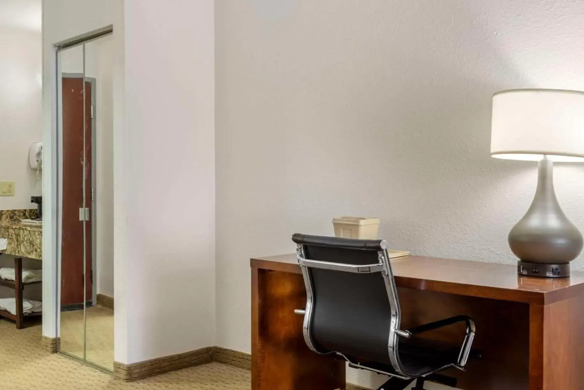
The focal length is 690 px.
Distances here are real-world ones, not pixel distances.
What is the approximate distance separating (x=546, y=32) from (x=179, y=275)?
2253 mm

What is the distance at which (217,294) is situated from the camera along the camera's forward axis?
13.2 feet

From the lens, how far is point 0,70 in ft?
16.7

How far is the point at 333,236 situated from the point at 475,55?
0.94m

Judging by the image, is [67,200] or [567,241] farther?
[67,200]

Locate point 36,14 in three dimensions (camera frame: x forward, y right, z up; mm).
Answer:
(4714, -1766, 1249)

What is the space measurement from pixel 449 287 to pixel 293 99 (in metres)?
1.64

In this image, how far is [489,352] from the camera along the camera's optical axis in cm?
271

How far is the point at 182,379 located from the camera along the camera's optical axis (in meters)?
3.65

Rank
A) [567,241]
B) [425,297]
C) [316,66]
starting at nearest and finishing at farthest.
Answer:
[567,241] < [425,297] < [316,66]

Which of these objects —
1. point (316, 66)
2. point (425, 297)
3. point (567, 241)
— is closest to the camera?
point (567, 241)

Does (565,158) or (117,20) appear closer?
(565,158)

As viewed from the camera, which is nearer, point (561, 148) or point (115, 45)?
point (561, 148)

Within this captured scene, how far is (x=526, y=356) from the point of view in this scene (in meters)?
2.61

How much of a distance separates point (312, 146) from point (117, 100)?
1.09 meters

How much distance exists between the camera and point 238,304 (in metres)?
3.89

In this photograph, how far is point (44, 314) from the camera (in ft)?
13.8

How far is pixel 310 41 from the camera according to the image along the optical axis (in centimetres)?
349

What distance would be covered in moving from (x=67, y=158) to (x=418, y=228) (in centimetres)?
218

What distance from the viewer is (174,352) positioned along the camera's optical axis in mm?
3830

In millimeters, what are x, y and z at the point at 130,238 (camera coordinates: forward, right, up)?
(3638, -872, -233)

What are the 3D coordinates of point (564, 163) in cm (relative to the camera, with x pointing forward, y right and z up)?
(263, 100, 11)

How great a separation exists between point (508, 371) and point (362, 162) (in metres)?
1.14
